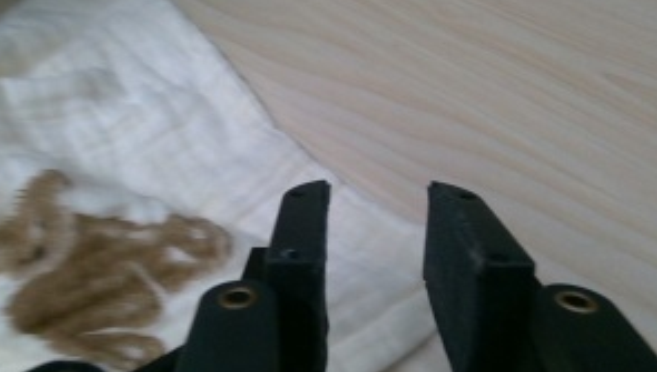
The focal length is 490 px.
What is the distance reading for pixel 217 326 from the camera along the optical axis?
0.06 metres

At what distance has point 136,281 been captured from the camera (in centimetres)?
16.1

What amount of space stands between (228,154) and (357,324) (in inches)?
3.30

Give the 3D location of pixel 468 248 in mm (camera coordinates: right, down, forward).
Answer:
(22, 10, 76)

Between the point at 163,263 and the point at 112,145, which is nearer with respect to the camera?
the point at 163,263

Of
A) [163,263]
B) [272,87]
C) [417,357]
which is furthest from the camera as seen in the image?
[272,87]

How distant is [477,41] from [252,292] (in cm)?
18.4

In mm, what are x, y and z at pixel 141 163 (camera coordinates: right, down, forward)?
(-74, -9, 192)

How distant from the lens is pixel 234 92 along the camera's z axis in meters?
0.21

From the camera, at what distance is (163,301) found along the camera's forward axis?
0.16 m

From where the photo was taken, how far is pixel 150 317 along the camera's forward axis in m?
0.15

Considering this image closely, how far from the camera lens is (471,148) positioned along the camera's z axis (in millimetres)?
184

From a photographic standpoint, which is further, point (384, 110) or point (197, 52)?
point (197, 52)

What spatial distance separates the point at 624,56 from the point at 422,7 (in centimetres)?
9.1

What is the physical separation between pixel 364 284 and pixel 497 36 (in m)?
0.13

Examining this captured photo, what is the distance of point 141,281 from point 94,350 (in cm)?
2.5

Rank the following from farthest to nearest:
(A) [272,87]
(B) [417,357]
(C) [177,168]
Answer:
(A) [272,87], (C) [177,168], (B) [417,357]

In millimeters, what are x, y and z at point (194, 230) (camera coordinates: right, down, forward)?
(-47, 16, 172)

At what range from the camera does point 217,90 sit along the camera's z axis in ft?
0.69

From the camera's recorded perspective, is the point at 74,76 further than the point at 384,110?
Yes

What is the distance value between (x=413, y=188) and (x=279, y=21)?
0.11m

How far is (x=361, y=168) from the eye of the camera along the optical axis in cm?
18.2

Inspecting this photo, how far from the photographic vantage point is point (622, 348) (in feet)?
0.19
